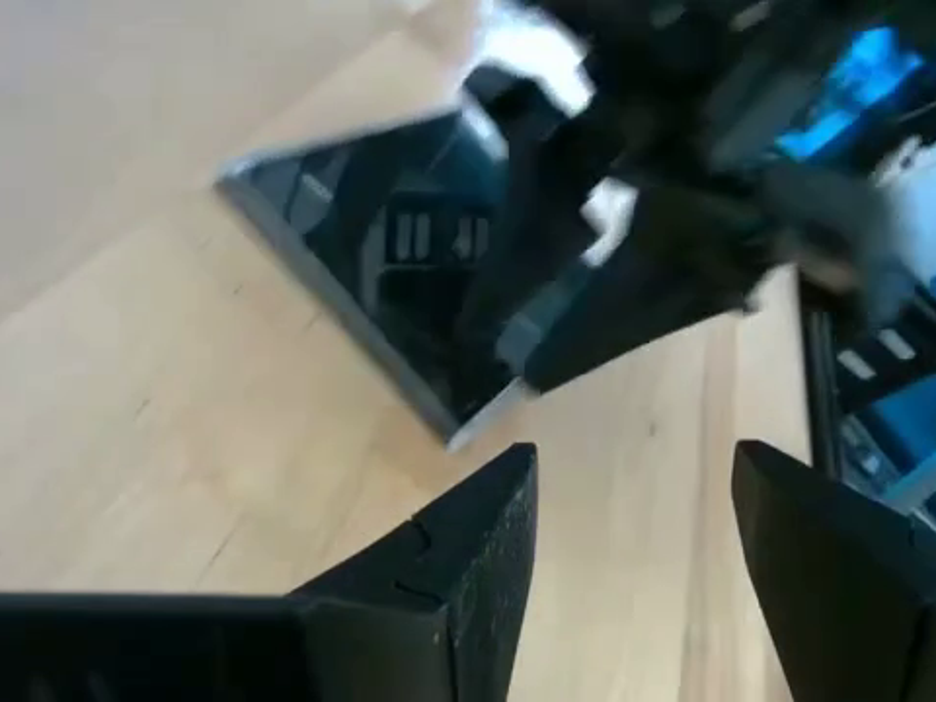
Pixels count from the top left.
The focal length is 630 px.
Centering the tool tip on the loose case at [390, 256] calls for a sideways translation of 7.8 centimetres to the left.
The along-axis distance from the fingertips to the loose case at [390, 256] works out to 15.0 centimetres.
